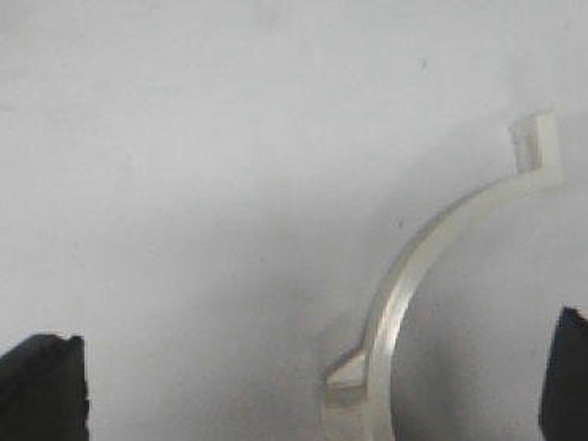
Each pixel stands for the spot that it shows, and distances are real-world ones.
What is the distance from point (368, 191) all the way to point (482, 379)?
0.205 feet

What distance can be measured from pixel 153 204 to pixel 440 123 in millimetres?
86

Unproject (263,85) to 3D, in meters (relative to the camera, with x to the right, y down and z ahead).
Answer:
(-0.009, -0.039, 0.226)

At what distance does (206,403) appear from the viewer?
22.1 centimetres

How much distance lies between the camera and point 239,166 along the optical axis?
8.86 inches

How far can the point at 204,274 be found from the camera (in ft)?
0.73

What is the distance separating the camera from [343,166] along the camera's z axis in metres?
0.23

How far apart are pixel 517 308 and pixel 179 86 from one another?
0.382ft

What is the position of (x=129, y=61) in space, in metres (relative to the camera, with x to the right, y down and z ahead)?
(-0.047, -0.046, 0.226)

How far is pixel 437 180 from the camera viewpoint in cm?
22.6

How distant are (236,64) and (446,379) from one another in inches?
4.28

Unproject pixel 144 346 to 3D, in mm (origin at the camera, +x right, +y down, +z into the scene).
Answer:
(-42, 35, 221)

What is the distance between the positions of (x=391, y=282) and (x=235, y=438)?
0.06 metres

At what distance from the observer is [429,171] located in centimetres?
22.6

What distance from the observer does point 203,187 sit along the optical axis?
0.736ft

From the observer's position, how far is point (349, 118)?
0.743 ft

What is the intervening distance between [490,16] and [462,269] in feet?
0.25

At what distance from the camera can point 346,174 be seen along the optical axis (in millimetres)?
225
